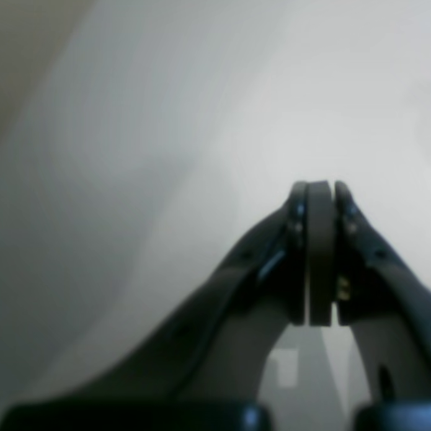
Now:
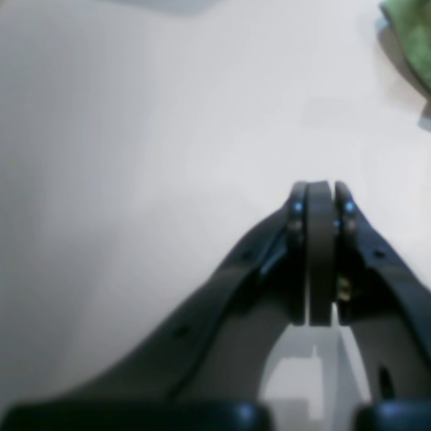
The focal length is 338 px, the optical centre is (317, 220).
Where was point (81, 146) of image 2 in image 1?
[254, 50]
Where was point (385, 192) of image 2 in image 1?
out of view
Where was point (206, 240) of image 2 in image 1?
[366, 150]
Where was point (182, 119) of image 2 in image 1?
[353, 40]
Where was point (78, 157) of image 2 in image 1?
[251, 59]
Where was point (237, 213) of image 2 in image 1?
[398, 130]
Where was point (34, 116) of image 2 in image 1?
[210, 16]
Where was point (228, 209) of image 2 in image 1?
[390, 126]
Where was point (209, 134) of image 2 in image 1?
[379, 57]
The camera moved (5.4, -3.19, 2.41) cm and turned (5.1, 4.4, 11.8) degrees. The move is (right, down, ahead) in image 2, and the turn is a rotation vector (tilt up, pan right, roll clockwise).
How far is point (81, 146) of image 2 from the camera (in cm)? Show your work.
Match in image 1: (254, 50)
Lens distortion: small
With the camera's turn undone = (254, 50) rotated by (-5.1, -4.4, -11.8) degrees = (200, 101)
Disparity in x = 200 - 81 = 119 px
Pixels from centre = 200 - 317 = -117 px
Depth = (focal length × move right - pixels from centre × move ahead) / disparity = (338 × 5.4 - (-117) × 2.41) / 119 = (1825.2 - (-281.97)) / 119 = 2107.17 / 119 = 17.7 cm
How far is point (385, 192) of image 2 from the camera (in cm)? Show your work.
Match in image 1: out of view, so can't triangulate
Estimated depth ≈ 14.3 cm
